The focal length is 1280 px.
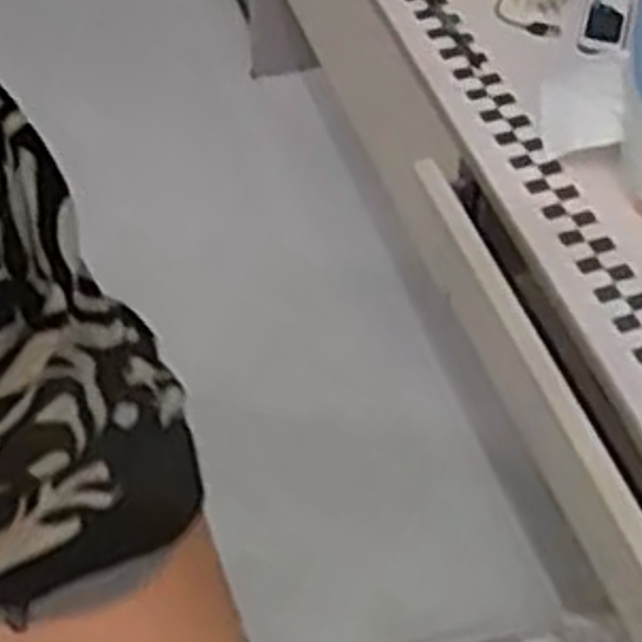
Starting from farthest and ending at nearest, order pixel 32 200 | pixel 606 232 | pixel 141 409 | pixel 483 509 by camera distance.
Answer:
pixel 483 509 > pixel 606 232 > pixel 141 409 > pixel 32 200

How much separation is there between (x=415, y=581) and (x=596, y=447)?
39.4 centimetres

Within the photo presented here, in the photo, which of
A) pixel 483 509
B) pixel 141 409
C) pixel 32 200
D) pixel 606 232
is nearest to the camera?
pixel 32 200

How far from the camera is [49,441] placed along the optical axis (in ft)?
1.177

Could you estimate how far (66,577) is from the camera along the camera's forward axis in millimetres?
393

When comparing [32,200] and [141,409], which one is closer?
[32,200]

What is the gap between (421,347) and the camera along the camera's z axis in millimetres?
1390

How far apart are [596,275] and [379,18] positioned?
1.186 ft

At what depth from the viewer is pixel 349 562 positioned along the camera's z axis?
125.6cm

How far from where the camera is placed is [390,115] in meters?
1.184

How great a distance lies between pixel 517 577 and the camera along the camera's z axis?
1.214 meters

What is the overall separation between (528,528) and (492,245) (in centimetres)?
36.7

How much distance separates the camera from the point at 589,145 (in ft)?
3.171

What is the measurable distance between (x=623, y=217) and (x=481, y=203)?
0.114m

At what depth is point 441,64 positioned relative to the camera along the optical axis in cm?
108.0

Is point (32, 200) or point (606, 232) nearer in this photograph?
point (32, 200)

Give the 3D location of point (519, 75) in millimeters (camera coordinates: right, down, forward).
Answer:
(167, -205, 1055)

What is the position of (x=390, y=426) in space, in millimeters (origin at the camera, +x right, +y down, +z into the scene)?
(73, 108, 1351)

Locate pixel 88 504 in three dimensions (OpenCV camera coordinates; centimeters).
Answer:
(-6.7, 5.2, 38.3)

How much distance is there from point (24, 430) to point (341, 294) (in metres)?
1.113

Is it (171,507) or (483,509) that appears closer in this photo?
(171,507)

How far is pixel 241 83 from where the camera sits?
1.640 metres

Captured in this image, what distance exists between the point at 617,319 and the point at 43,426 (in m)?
0.631
